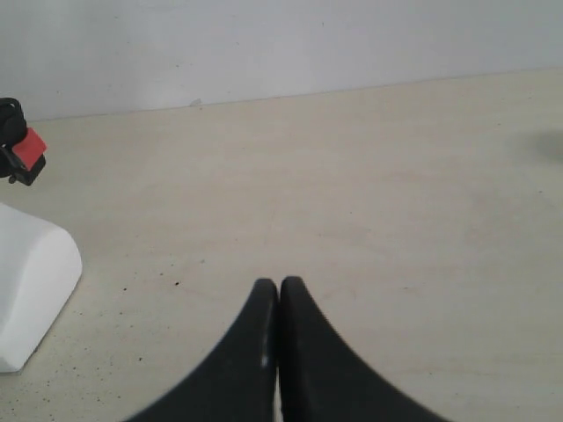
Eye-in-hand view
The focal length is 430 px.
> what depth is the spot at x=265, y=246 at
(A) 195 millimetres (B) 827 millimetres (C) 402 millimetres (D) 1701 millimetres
(C) 402 millimetres
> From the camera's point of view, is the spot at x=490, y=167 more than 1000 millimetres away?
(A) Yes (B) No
(B) No
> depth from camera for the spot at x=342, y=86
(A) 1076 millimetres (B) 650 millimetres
(B) 650 millimetres
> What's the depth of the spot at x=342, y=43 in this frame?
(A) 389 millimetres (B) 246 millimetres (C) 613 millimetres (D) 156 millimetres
(C) 613 millimetres
